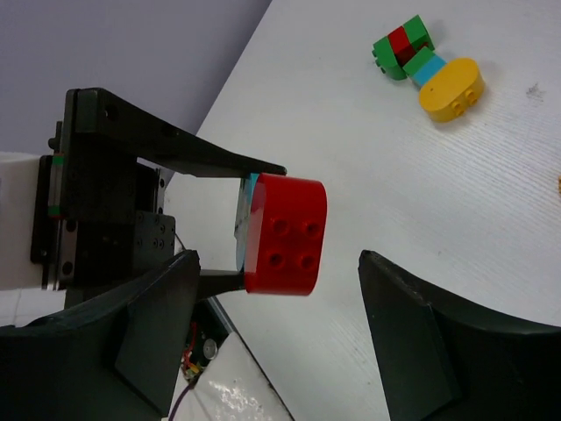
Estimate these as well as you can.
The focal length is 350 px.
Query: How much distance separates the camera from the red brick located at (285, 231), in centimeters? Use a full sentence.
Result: Measured from the camera, the red brick located at (285, 231) is 16.3 centimeters away.
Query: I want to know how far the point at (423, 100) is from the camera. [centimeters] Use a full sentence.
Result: The depth of the point at (423, 100) is 36.4 centimeters.
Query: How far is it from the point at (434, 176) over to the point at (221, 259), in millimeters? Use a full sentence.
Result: The distance from the point at (434, 176) to the point at (221, 259) is 342 millimeters.
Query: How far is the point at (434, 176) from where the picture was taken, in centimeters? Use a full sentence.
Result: The point at (434, 176) has a depth from the camera of 36.9 centimeters.
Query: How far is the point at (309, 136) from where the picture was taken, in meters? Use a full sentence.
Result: Along the camera's viewing axis, the point at (309, 136) is 0.496 meters out.
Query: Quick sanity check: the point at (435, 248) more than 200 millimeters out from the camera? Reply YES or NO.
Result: YES
